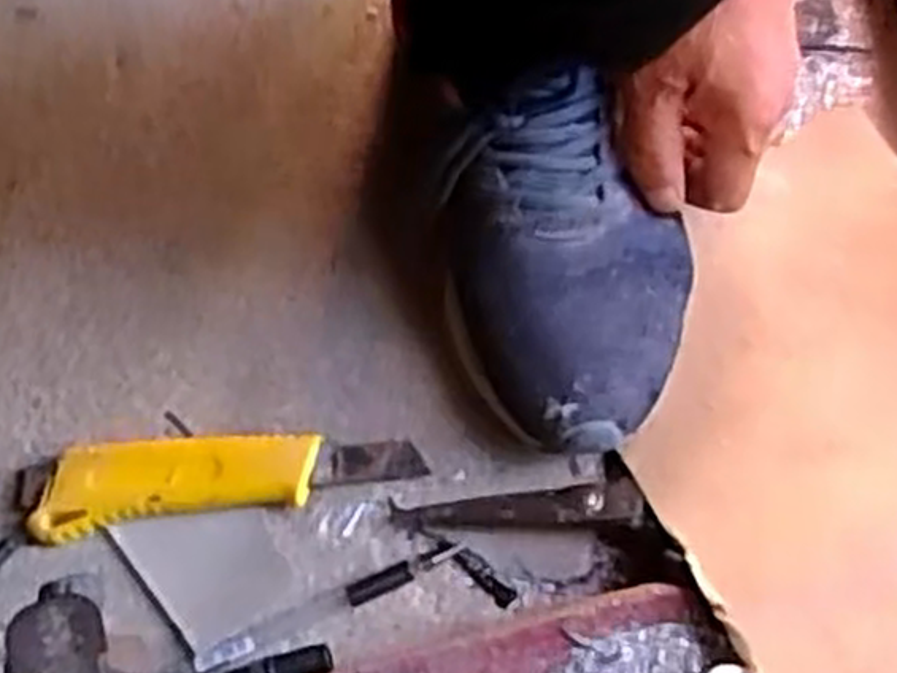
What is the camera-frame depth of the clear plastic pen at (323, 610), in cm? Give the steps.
Edge pixels: (191, 671), (459, 547)
Actual span across the view: about 12.8 cm
Span in pixels = sqrt((459 - 191)^2 + (671 - 547)^2) = 295 px
Focal length: about 1230 px
Depth = focal length * actual span / span in pixels = 1230 * 12.8 / 295 = 53.4 cm
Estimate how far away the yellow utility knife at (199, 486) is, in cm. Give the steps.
Edge pixels: (23, 504), (412, 442)
Actual span across the view: about 17.6 cm
Span in pixels = sqrt((412 - 23)^2 + (504 - 442)^2) = 394 px
Depth = focal length * actual span / span in pixels = 1230 * 17.6 / 394 = 54.9 cm
